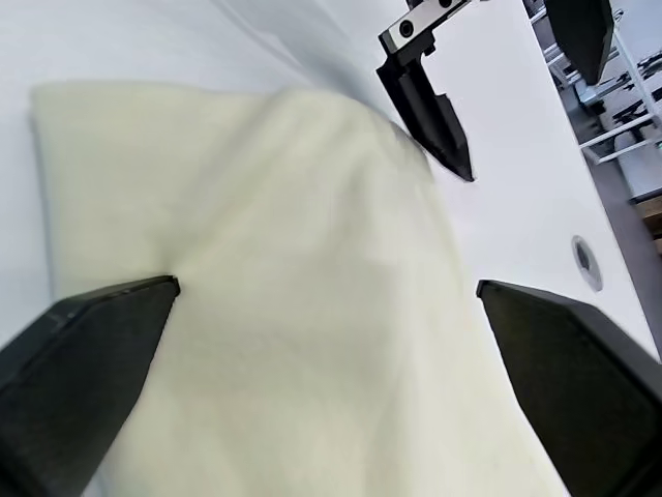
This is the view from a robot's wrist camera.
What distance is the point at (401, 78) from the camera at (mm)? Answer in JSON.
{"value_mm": 176}
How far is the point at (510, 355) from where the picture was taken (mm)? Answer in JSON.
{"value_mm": 83}
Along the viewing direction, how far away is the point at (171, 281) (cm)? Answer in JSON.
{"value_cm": 8.8}
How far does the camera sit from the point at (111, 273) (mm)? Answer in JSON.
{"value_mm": 93}
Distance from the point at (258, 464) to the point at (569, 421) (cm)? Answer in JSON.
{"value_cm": 8.1}
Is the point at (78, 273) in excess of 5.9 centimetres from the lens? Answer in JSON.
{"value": true}
